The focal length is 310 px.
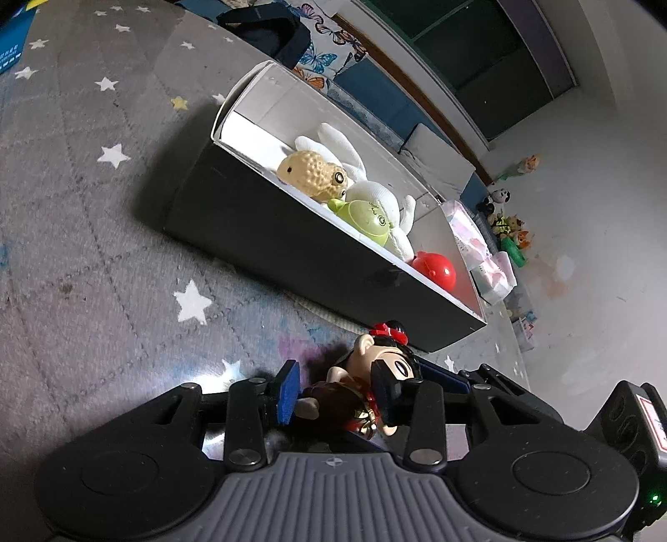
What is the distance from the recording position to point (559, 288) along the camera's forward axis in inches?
72.02

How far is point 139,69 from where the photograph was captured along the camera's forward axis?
0.200 meters

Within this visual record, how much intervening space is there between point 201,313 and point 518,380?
0.622 meters

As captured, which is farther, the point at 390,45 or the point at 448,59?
the point at 448,59

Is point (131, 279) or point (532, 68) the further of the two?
point (532, 68)

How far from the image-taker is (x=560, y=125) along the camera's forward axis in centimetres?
202.8

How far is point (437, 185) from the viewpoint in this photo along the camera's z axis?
1.940 m

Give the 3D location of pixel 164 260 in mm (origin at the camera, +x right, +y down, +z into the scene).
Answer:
(-98, -23, 162)

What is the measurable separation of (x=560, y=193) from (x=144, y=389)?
278.8 centimetres

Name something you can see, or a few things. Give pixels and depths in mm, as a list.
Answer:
- pink packet [475, 242]: 537 mm
- box [292, 246]: 177 mm

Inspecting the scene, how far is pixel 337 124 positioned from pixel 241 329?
23.3cm

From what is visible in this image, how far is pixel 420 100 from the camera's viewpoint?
6.460 feet

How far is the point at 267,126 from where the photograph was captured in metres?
0.283

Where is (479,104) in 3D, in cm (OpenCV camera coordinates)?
(133.7, -181.2, 228.6)

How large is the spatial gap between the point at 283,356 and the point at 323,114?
0.239 meters

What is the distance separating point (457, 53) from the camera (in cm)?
191.9

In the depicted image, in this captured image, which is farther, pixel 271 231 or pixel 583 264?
pixel 583 264

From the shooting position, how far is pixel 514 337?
68.5 cm
